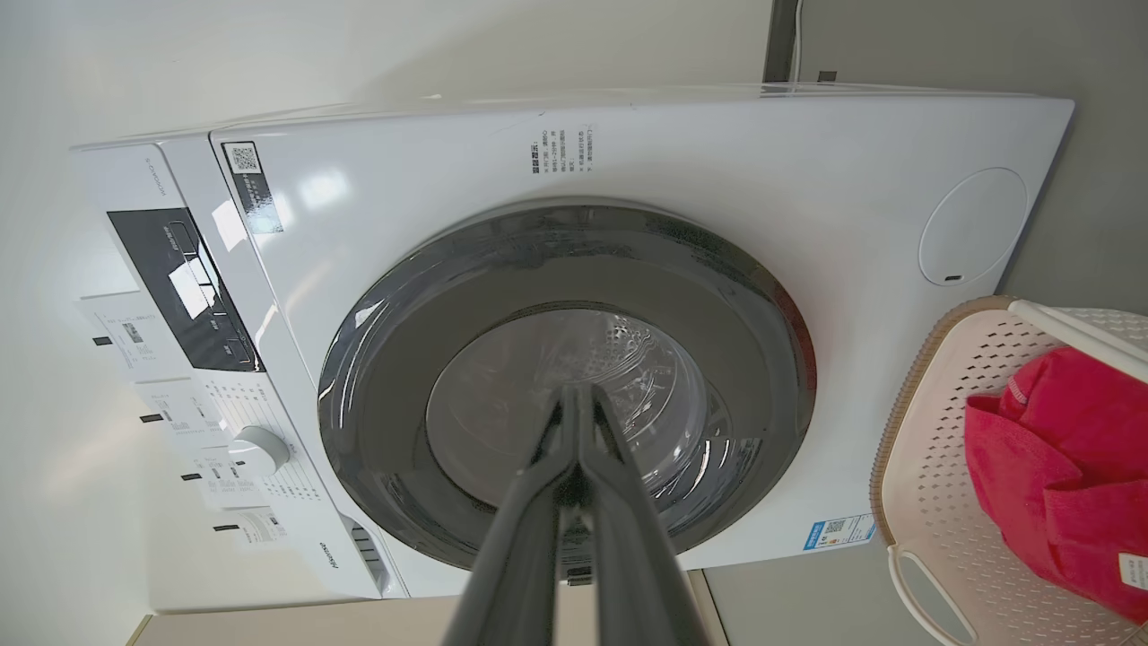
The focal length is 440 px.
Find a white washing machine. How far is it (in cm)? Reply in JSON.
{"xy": [703, 248], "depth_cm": 37.1}
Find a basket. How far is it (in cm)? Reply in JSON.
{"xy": [998, 330], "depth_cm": 39.8}
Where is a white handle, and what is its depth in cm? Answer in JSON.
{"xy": [899, 553], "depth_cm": 48.2}
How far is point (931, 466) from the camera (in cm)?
49.9
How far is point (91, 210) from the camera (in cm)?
35.1
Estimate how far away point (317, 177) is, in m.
0.347
